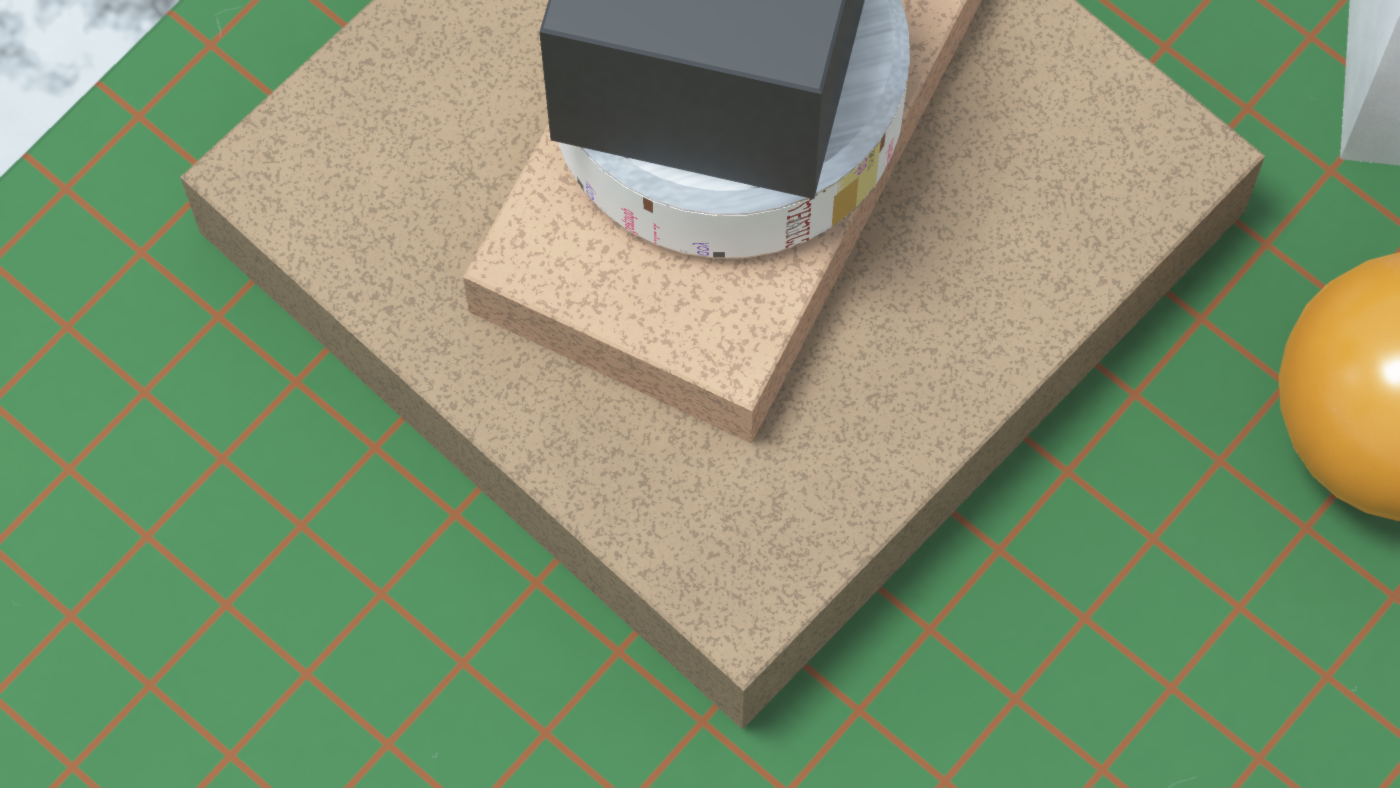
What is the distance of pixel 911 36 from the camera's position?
853 mm

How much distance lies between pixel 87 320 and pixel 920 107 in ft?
0.718

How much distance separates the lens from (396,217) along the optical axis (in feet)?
2.831

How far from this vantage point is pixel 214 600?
867mm

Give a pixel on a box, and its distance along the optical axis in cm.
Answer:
[882, 385], 84.7 cm

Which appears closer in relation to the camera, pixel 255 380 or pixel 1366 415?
pixel 1366 415

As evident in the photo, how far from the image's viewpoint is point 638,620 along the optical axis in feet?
2.792

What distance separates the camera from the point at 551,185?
0.839 meters

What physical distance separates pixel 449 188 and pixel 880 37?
0.120 metres

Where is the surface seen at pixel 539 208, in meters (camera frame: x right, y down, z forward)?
(-0.038, -0.044, 0.837)

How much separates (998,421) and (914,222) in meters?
0.055

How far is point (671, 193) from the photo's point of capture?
0.803 m

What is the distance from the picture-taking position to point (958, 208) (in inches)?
33.99

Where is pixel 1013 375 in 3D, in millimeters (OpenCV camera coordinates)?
(76, -4, 848)

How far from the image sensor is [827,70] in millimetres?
748

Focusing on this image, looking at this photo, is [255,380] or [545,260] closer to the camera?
[545,260]

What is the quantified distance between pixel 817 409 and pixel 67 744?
0.200 meters
